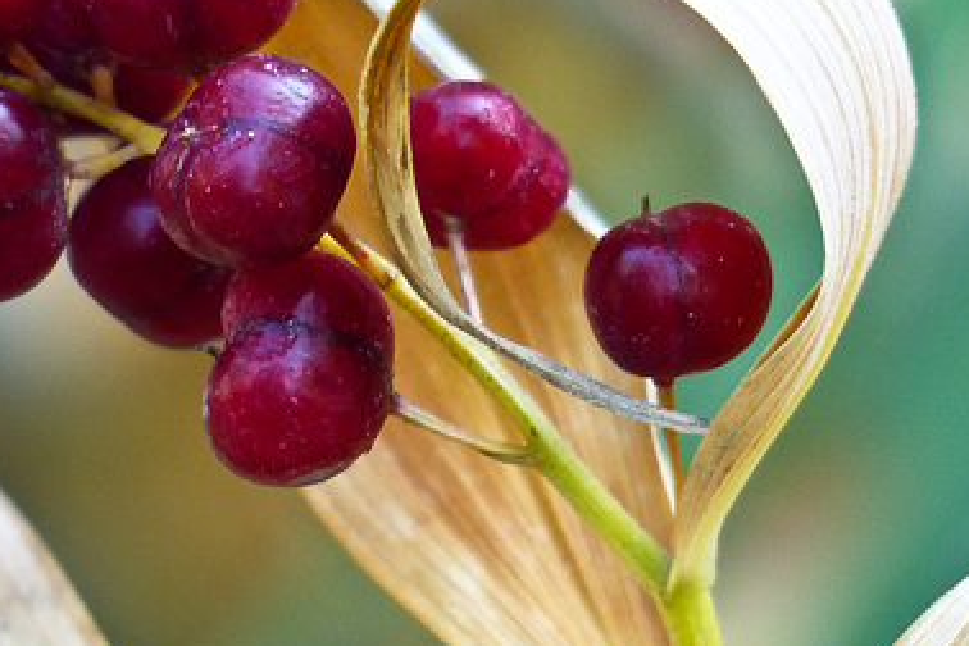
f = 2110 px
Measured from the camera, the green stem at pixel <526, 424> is 7.7 cm away.
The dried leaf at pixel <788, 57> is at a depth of 7.0 cm.
